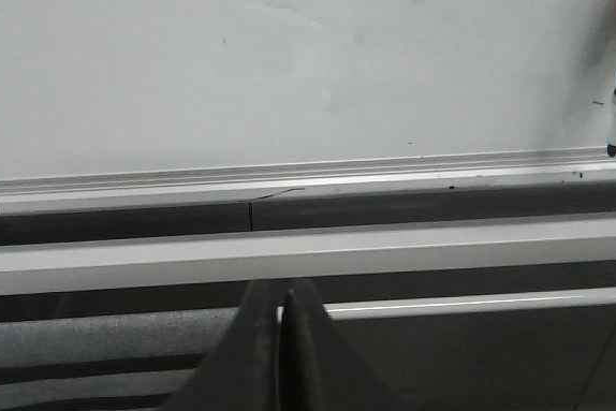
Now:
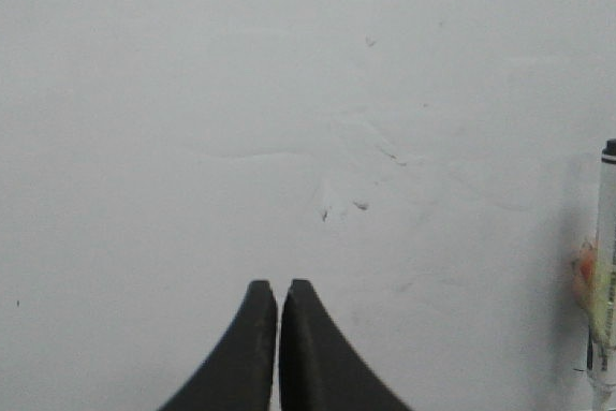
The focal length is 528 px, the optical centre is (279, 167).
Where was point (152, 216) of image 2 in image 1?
out of view
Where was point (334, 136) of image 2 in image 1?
out of view
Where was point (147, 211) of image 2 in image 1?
out of view
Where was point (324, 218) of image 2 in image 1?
out of view
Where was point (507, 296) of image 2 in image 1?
[539, 13]
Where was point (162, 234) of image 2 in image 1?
out of view
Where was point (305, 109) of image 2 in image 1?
out of view
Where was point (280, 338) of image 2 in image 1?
on the gripper
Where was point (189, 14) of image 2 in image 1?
out of view
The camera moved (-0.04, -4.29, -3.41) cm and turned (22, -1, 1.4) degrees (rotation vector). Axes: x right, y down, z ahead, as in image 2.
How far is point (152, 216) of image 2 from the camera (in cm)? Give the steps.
Match in image 1: out of view, so can't triangulate
Depth ~ 25.2 cm
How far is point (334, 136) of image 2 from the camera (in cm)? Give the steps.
Match in image 1: out of view, so can't triangulate
Depth ~ 24.6 cm
